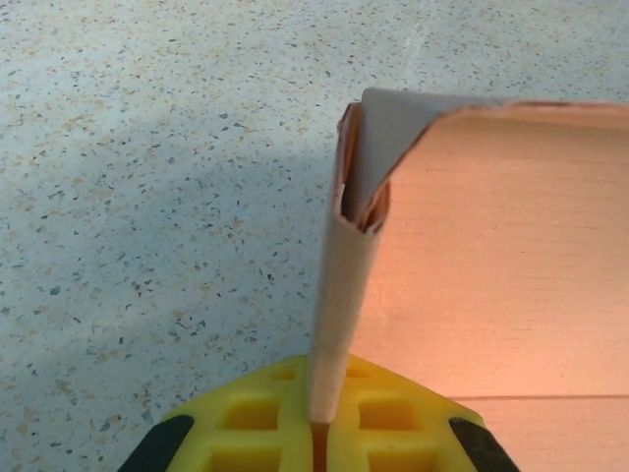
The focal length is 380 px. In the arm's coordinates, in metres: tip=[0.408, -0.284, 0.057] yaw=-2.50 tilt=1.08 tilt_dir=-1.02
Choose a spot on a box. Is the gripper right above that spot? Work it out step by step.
Box: pixel (339, 315)
Spot straight below the gripper: (319, 376)
Error right in the picture: about -0.005 m (measured in the arm's xy plane; from this camera angle, the point appears right of the landing spot)
Error up in the picture: about -0.005 m (measured in the arm's xy plane; from this camera angle, the point appears above the landing spot)
Picture right, in the arm's axes = (cos(yaw), sin(yaw)) = (cos(-2.50), sin(-2.50)) = (-0.801, -0.598)
Picture up, in the arm's axes = (-sin(yaw), cos(yaw)) = (0.598, -0.801)
Move = error right * picture right + error up * picture up = -0.005 * (-0.801, -0.598) + (-0.005) * (0.598, -0.801) = (0.001, 0.007) m
New position = tip + move = (0.408, -0.284) + (0.001, 0.007) = (0.409, -0.277) m
Length of the move = sqrt(0.001^2 + 0.007^2) = 0.007 m
Lined up (within 0.02 m)? 0.007 < 0.02, so yes
